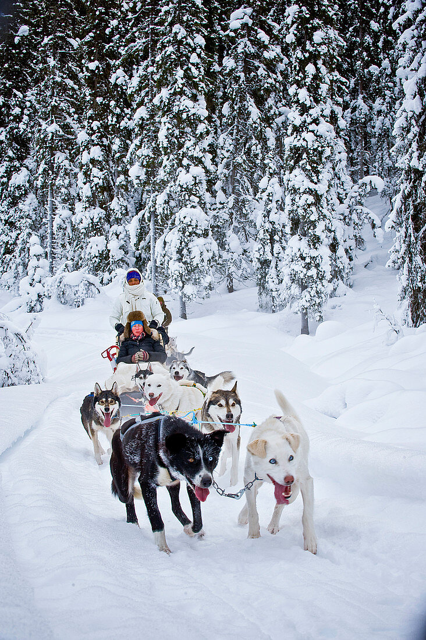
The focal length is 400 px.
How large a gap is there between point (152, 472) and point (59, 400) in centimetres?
500

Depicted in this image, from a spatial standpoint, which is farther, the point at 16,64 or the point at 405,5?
the point at 16,64

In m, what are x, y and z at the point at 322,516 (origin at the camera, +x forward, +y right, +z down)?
(2.90, 0.79, 1.43)

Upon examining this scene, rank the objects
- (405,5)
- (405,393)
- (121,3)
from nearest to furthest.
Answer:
(405,393)
(405,5)
(121,3)

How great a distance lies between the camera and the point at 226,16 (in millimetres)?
21797

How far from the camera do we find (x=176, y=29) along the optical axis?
57.4 feet

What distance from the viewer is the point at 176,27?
17.5 meters

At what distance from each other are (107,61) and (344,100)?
44.1 ft

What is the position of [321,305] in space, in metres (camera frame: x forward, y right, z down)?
(15.77, 4.28, -0.56)

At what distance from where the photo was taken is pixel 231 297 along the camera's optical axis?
24.2 metres

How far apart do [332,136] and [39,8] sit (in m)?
19.4

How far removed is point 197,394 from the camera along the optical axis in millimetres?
4867

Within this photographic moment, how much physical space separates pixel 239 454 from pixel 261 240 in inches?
589

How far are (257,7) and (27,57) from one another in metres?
14.3

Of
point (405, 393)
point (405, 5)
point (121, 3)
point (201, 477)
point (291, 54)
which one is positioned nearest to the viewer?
point (201, 477)

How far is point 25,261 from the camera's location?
25.8 metres

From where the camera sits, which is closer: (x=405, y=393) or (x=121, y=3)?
(x=405, y=393)

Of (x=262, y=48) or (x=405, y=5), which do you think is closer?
(x=405, y=5)

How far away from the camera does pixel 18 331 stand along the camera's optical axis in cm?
1025

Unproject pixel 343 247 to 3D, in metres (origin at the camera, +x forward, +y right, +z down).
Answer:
(18.52, 6.04, -3.35)

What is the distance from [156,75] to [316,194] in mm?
9606

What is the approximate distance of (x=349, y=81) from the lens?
78.2ft

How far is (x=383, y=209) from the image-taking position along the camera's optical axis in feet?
94.6
